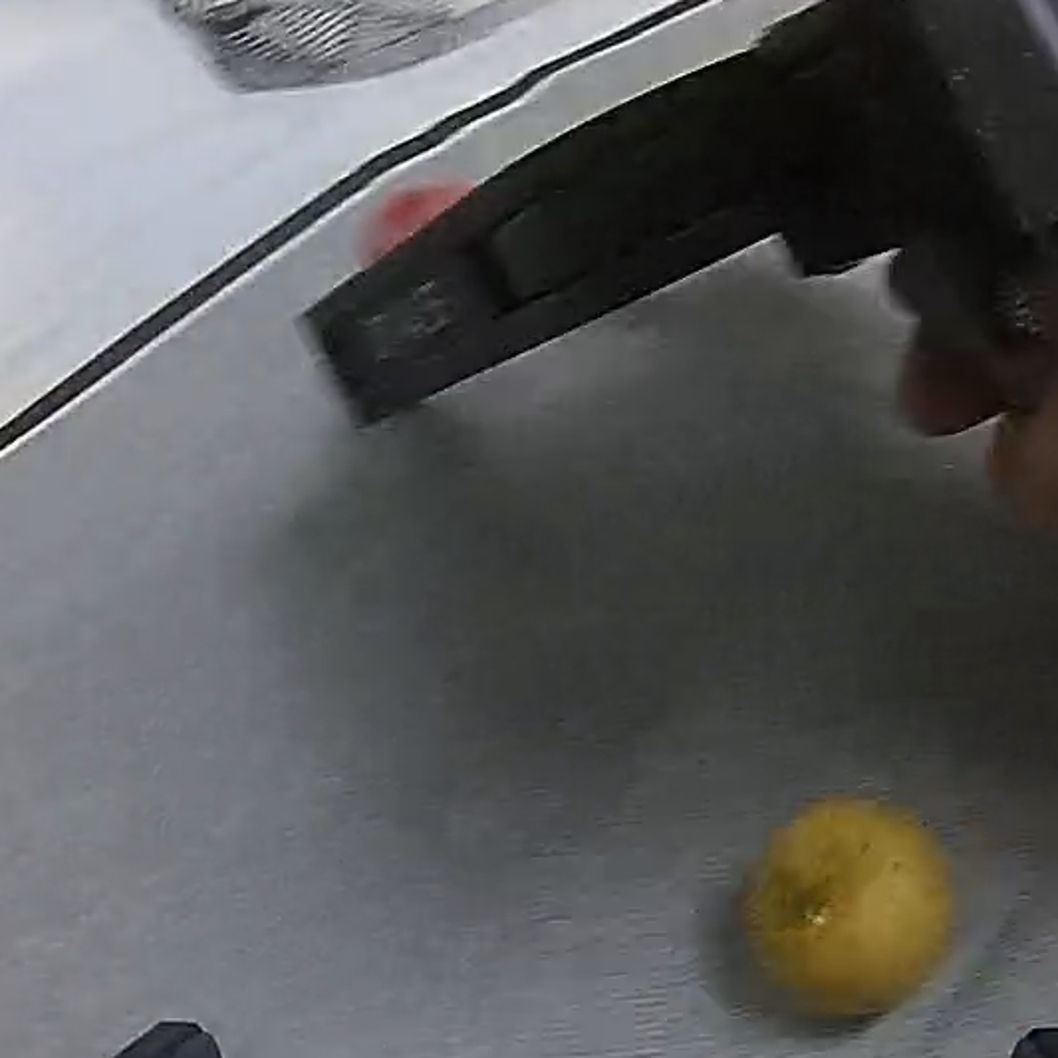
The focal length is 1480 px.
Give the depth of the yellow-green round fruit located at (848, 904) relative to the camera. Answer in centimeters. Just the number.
17

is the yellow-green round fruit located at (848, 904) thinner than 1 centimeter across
no

